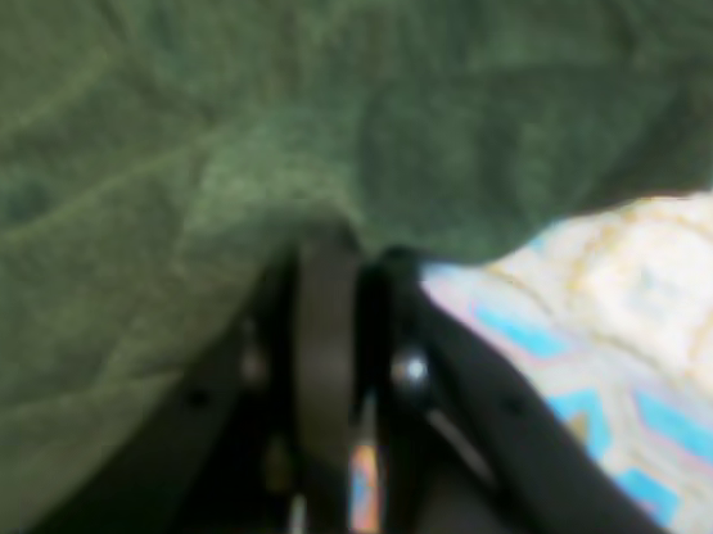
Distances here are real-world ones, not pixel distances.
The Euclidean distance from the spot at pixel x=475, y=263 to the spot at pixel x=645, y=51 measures 5.2 cm.
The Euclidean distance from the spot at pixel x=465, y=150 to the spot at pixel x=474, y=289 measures 3.0 cm.
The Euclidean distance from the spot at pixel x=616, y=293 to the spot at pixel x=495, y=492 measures 9.9 cm.
